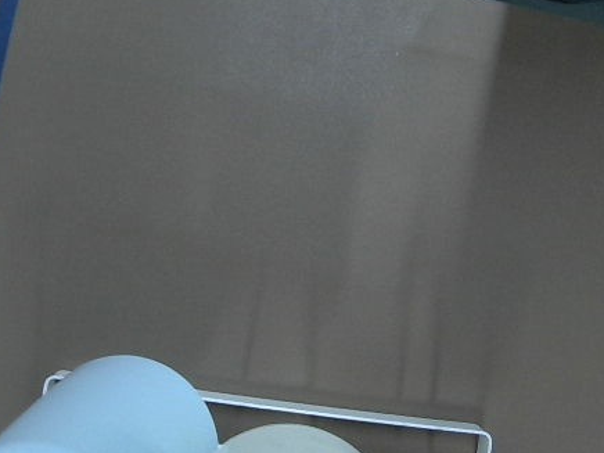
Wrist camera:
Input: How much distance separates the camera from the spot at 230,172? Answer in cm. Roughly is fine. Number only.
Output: 33
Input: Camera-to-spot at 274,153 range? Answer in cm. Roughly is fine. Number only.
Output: 34
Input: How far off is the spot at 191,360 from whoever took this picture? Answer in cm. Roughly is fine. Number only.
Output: 33
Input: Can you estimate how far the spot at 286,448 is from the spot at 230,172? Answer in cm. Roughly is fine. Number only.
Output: 18
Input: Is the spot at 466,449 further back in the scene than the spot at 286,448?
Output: Yes.
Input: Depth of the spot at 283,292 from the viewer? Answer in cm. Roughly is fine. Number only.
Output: 33
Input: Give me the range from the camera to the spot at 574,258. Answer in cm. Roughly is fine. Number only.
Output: 35
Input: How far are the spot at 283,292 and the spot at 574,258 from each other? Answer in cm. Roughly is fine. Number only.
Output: 15
